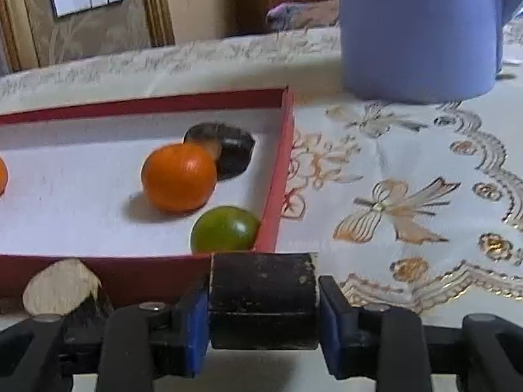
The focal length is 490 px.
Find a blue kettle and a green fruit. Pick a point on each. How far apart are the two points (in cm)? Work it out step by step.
Blue kettle: pixel (423, 10), depth ≈ 35.8 cm
Green fruit: pixel (221, 229), depth ≈ 20.8 cm
Gap in the image plane ≈ 21.1 cm
Depth gap = 35.8 − 20.8 = 15.0 cm
Straight-line distance = √(gap in the image plane² + depth gap²) = √(21.1² + 15.0²) = 25.9 cm
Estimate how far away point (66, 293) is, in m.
0.173
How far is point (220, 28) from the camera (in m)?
1.284
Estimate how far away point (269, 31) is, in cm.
119.5
